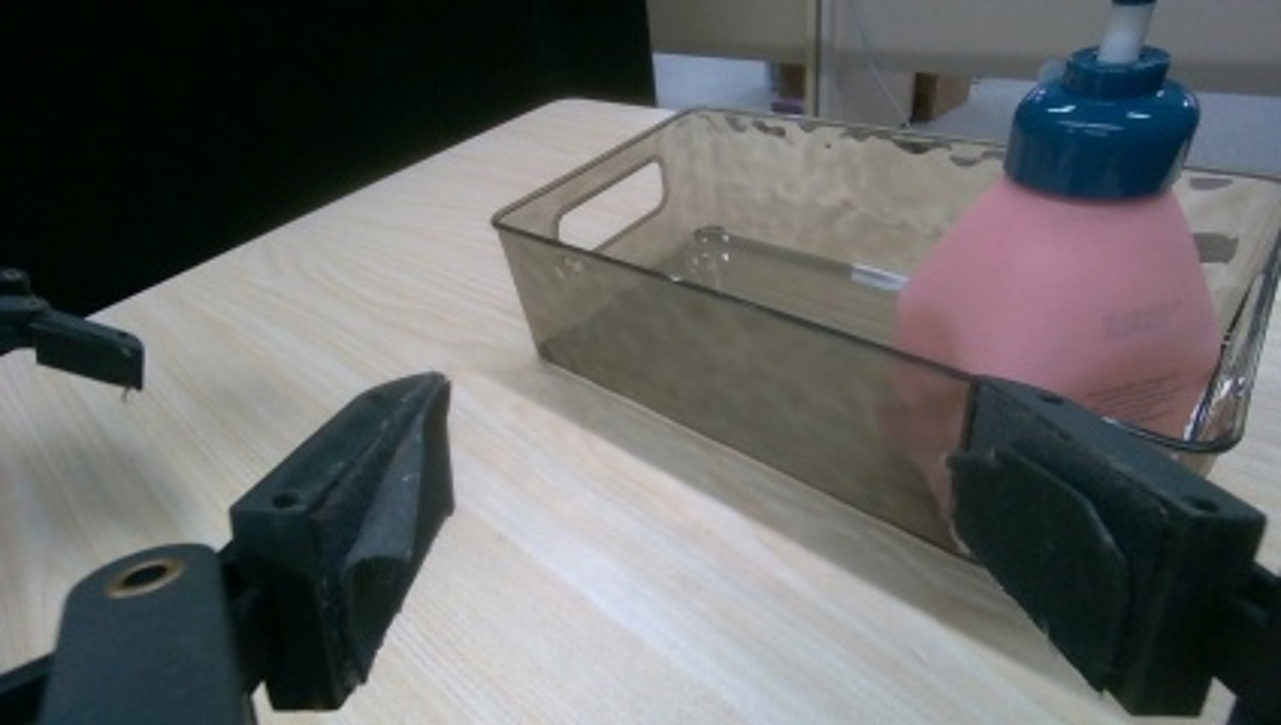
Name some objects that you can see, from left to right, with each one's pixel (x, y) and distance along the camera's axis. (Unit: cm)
transparent plastic bin: [735, 276], 36.6 cm
pink bottle: [1077, 276], 15.6 cm

